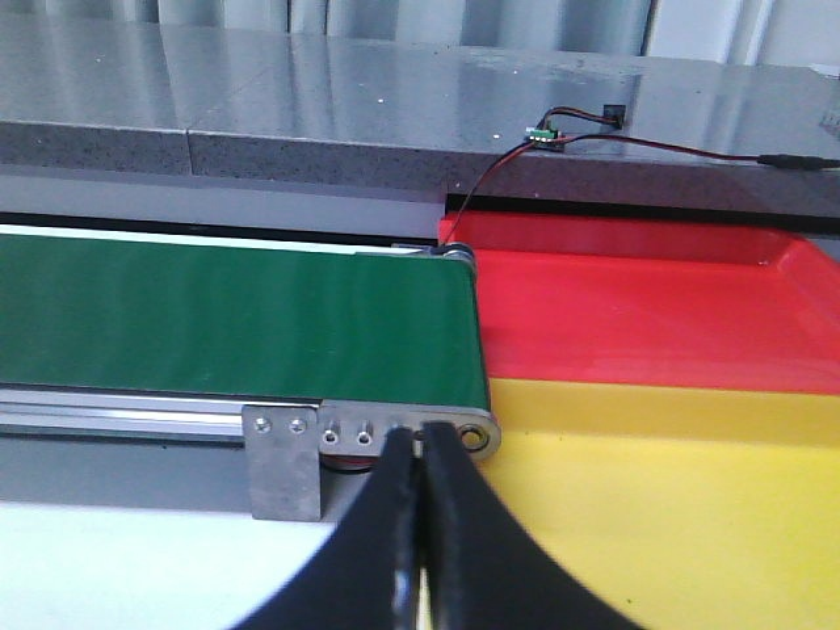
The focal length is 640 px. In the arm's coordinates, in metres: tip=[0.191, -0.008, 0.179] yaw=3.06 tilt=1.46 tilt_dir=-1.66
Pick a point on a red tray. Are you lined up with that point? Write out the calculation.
Red tray: at (593, 301)
Where the gripper would land if lowered vertically: below the image
Error right in the image ≈ 0.143 m
Error up in the image ≈ 0.373 m
Image right, in the arm's axes = (cos(yaw), sin(yaw)) = (cos(3.06), sin(3.06)) = (-0.997, 0.082)
Image up, in the arm's axes = (-sin(yaw), cos(yaw)) = (-0.082, -0.997)
Move = error right × image right + error up × image up = 0.143 × (-0.997, 0.082) + 0.373 × (-0.082, -0.997) = (-0.173, -0.360) m
Target = tip + move = (0.191, -0.008) + (-0.173, -0.360) = (0.018, -0.368) m
Length of the move = √((-0.173)² + (-0.360)²) = 0.399 m
Lined up (within 0.02 m)? 0.399 ≥ 0.02, so no
